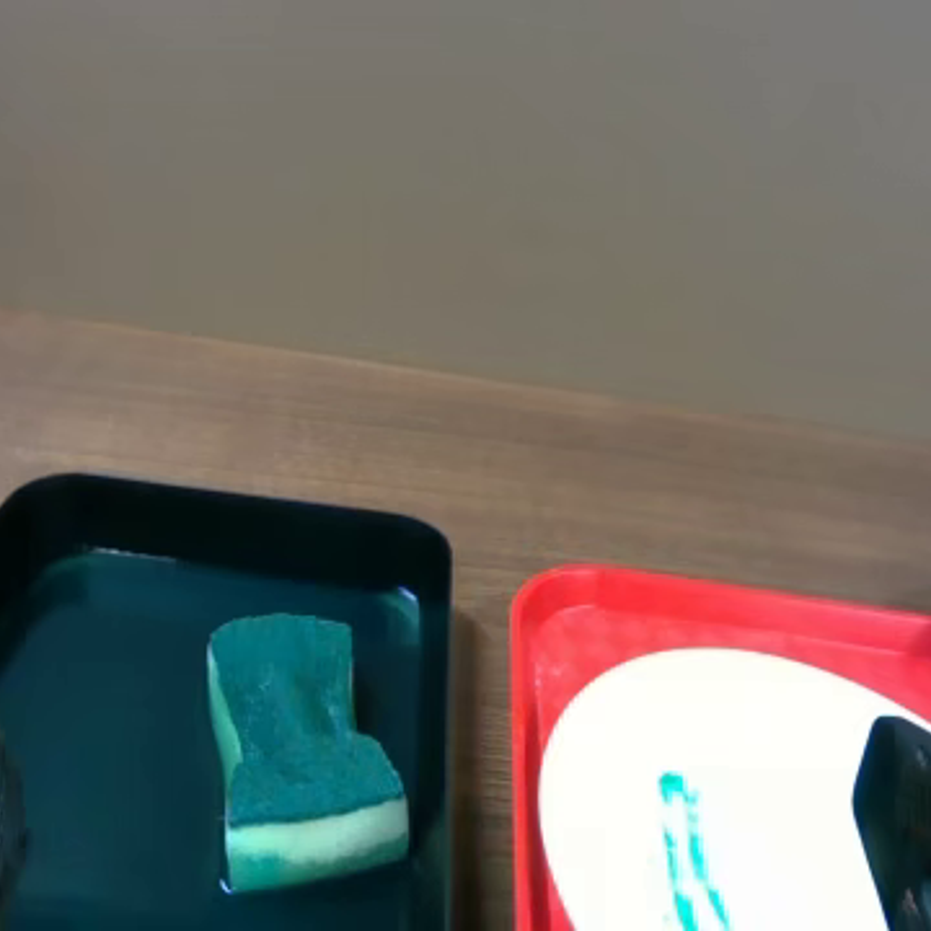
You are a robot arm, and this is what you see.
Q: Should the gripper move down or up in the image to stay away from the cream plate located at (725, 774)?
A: up
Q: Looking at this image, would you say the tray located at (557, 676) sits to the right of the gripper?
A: Yes
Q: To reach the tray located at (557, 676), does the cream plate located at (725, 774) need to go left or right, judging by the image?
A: left
